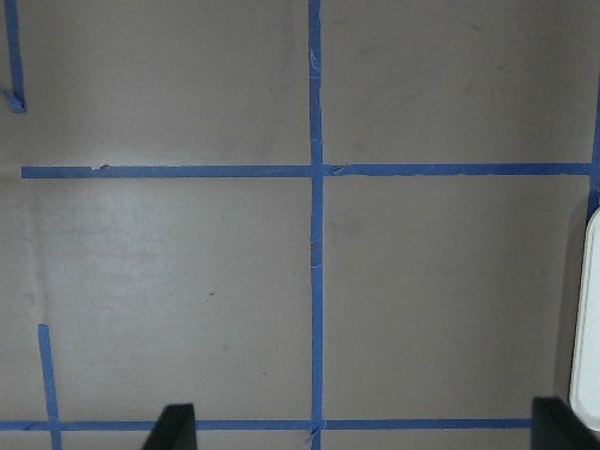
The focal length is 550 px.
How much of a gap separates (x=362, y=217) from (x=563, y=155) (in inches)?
6.97

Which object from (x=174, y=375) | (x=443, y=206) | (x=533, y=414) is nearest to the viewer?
(x=533, y=414)

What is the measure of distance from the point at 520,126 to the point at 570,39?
0.078 metres

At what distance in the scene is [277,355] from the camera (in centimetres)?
50.7

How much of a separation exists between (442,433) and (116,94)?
42.1 centimetres

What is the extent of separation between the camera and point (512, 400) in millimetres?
511

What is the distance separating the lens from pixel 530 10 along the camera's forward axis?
432 millimetres

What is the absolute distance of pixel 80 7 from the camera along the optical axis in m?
0.443

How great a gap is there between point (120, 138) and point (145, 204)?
5.8 cm

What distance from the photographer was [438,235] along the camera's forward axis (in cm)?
47.7

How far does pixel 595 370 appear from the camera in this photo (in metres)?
0.499

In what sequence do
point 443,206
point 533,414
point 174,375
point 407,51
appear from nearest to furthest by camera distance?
point 533,414 < point 407,51 < point 443,206 < point 174,375

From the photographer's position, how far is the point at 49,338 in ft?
1.673

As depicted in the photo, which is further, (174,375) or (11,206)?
(174,375)

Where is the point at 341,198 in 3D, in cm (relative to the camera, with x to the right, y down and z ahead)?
(3.5, -2.3, 47.3)

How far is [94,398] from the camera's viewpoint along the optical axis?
20.58 inches

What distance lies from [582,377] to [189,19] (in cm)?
46.5

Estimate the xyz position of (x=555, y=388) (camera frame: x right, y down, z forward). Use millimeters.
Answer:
(236, 152, 508)

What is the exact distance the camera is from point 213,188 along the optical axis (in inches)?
18.65

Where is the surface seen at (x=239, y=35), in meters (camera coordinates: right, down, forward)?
(-0.048, -0.153, 0.444)

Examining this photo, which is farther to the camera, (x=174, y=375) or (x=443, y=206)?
(x=174, y=375)

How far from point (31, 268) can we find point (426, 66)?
381 mm

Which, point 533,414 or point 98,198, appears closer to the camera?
point 533,414
